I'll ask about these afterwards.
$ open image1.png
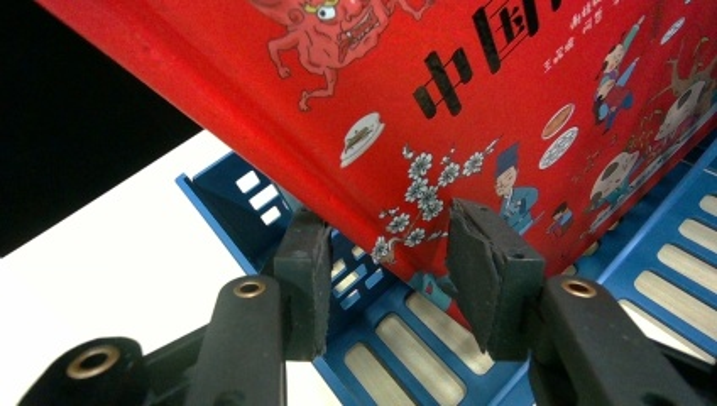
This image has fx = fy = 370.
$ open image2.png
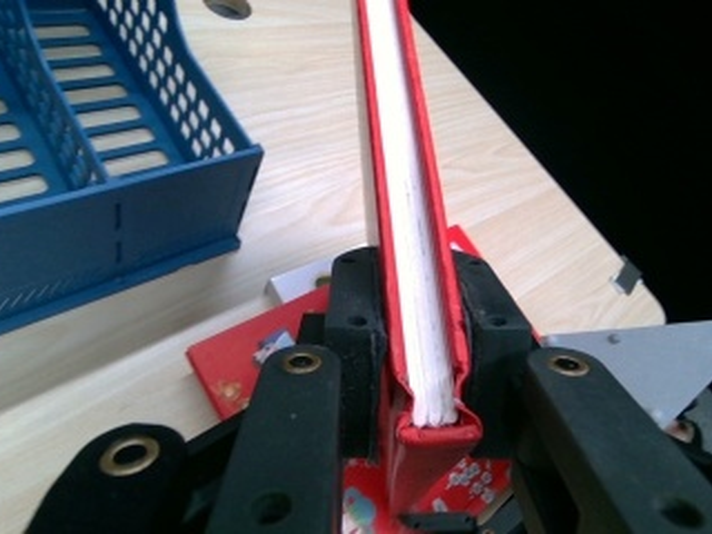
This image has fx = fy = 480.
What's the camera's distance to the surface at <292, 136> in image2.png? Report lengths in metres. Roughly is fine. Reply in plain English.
The surface at <292, 136> in image2.png has a depth from the camera of 0.43 m.

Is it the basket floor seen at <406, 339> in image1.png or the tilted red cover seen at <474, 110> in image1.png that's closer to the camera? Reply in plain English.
Of the basket floor seen at <406, 339> in image1.png and the tilted red cover seen at <474, 110> in image1.png, the lower depth value goes to the tilted red cover.

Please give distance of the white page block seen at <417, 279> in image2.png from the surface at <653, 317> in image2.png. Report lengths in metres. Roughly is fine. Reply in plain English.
The distance separating the white page block seen at <417, 279> in image2.png and the surface at <653, 317> in image2.png is roughly 0.50 m.

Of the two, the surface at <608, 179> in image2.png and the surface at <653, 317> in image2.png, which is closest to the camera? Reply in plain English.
Between the surface at <608, 179> in image2.png and the surface at <653, 317> in image2.png, the lens is nearest to the surface at <653, 317> in image2.png.

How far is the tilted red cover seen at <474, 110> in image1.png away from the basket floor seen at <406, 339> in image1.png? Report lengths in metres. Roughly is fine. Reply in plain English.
As the crow flies, the tilted red cover seen at <474, 110> in image1.png to the basket floor seen at <406, 339> in image1.png is 0.15 m.

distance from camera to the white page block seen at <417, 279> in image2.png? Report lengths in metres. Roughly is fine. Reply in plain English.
In camera coordinates, the white page block seen at <417, 279> in image2.png has a depth of 0.09 m.

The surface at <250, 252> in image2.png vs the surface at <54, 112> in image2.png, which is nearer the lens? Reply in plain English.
Looking at the surface at <250, 252> in image2.png and the surface at <54, 112> in image2.png, what sits nearer the lens is the surface at <54, 112> in image2.png.

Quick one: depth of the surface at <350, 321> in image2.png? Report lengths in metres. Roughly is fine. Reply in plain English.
The depth of the surface at <350, 321> in image2.png is 0.08 m.

